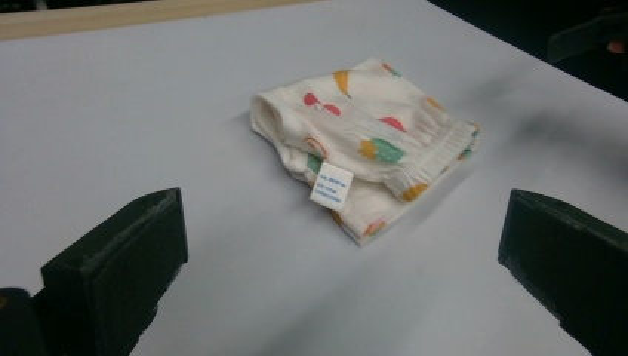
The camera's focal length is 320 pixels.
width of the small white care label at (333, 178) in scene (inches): 0.8
